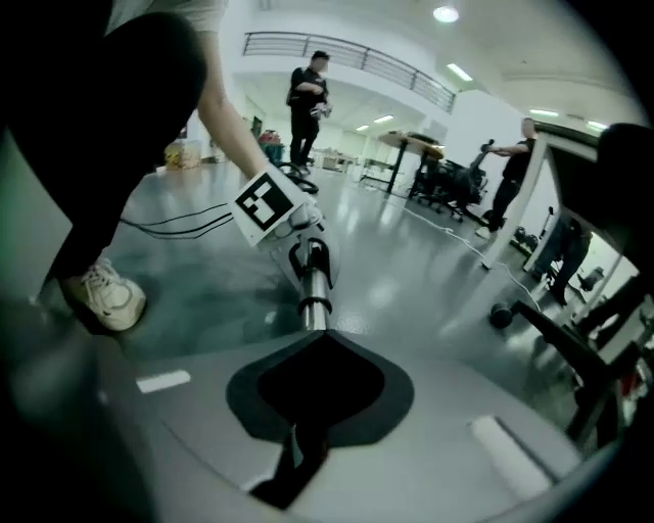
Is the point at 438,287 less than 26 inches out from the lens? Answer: Yes
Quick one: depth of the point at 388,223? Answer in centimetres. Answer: 75.9 centimetres
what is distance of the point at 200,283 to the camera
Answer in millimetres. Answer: 249 millimetres
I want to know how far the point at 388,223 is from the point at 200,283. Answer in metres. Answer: 0.793 metres
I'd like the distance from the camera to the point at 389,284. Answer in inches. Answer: 13.8 inches
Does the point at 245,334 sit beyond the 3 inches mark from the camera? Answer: Yes
